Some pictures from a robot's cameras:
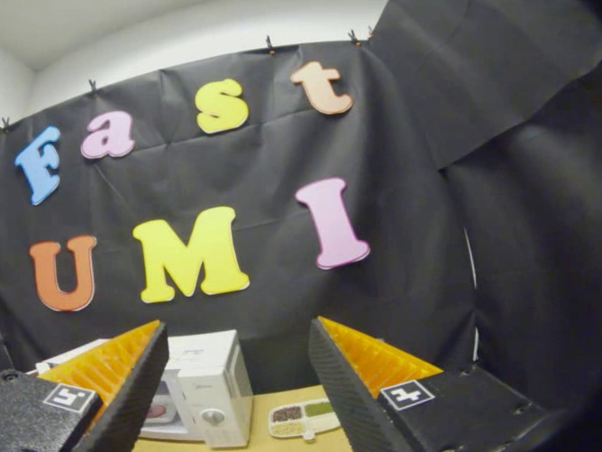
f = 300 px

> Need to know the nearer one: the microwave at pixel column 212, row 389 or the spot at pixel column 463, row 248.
The microwave at pixel column 212, row 389.
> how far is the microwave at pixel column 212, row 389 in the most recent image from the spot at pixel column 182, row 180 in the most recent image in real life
77.7 centimeters.
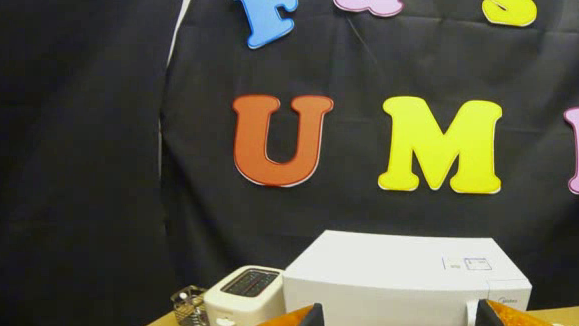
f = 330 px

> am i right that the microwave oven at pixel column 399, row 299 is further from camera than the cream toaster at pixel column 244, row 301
No.
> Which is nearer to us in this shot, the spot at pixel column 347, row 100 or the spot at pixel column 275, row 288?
The spot at pixel column 275, row 288.
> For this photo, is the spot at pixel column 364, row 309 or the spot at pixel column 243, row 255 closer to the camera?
The spot at pixel column 364, row 309.
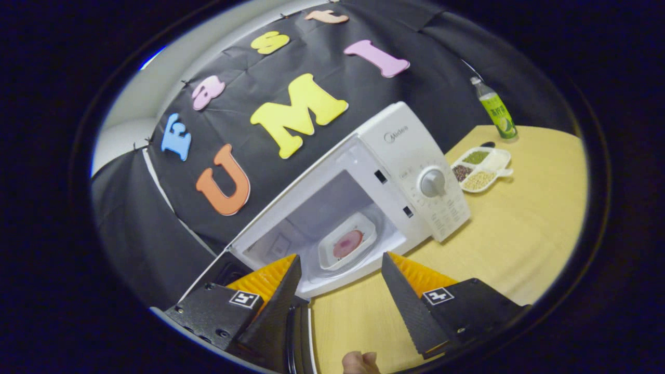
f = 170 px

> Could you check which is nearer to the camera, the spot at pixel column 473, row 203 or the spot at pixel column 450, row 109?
The spot at pixel column 473, row 203.
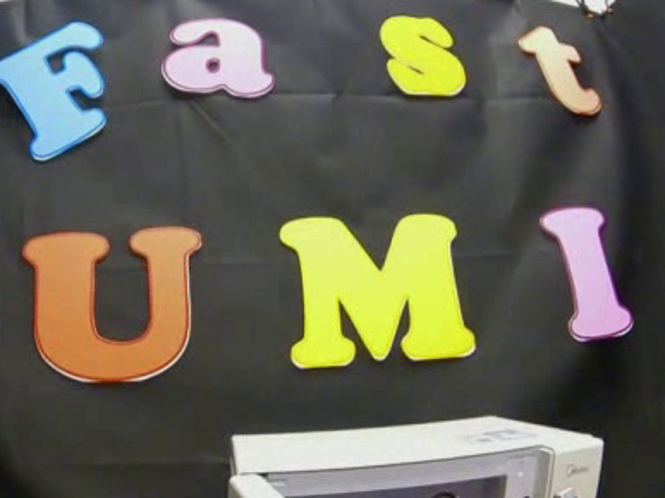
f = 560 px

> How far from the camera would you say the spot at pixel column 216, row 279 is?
90.5 centimeters.
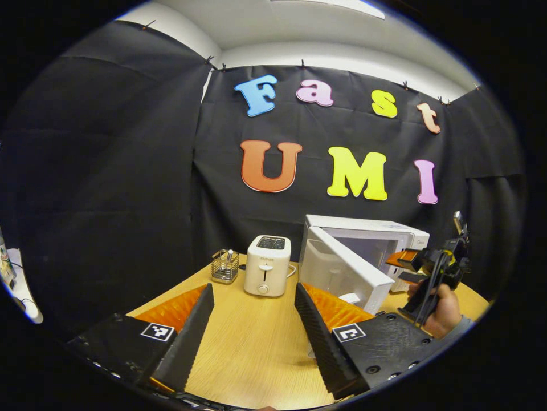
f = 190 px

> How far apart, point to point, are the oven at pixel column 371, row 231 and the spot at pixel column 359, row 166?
53.1 centimeters.
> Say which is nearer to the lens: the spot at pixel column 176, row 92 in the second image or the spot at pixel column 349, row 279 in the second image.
The spot at pixel column 349, row 279 in the second image.
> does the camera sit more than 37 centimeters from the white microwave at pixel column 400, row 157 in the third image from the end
No.
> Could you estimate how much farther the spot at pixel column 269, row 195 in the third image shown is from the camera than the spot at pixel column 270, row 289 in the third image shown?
62.7 centimeters.
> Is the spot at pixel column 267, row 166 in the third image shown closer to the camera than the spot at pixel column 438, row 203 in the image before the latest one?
Yes.
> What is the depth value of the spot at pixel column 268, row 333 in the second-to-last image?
89.2 centimeters.
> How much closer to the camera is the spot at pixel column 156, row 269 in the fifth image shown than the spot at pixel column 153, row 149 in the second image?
29.8 centimeters.
